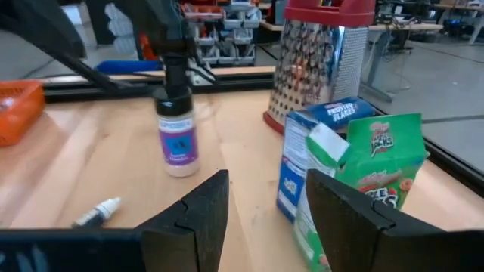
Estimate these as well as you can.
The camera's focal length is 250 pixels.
The small dark-capped bottle at column 178, row 140: nearer than 40 cm to the end effector's fingertips?
Yes
